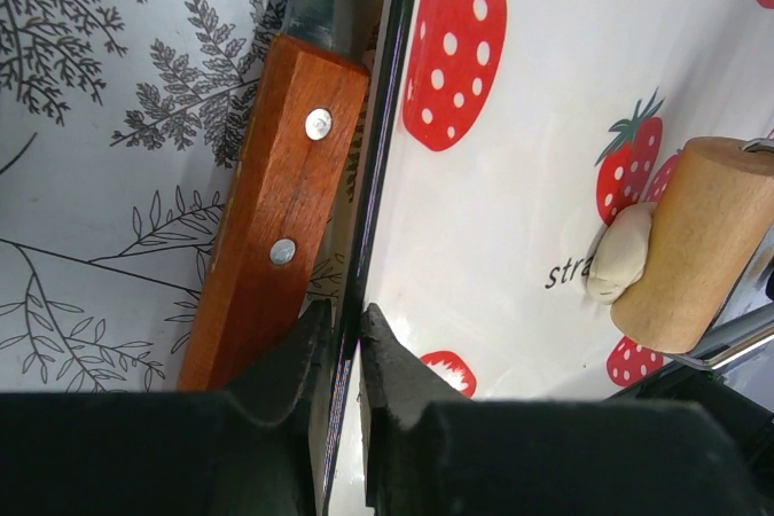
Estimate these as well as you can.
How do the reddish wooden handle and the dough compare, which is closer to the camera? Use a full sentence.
Of the reddish wooden handle and the dough, the camera is closer to the reddish wooden handle.
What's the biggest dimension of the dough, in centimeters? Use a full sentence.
Based on the photo, the length of the dough is estimated at 5.2 centimetres.
